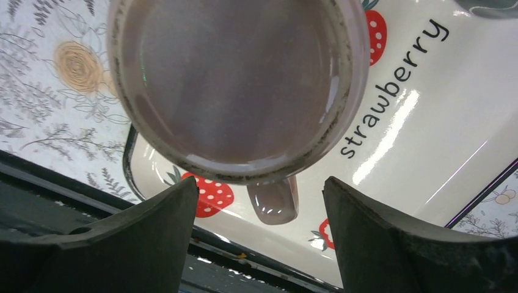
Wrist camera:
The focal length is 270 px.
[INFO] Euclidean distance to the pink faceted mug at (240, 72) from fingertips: 0.082 m
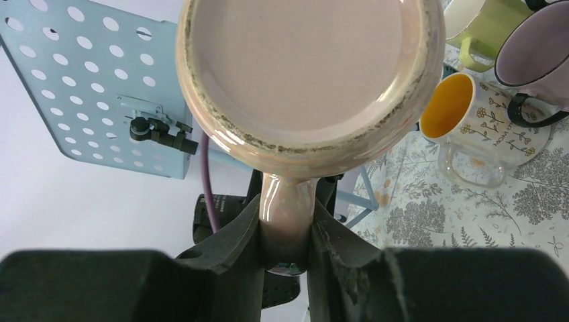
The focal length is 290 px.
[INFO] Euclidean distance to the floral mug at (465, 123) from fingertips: 0.268 m
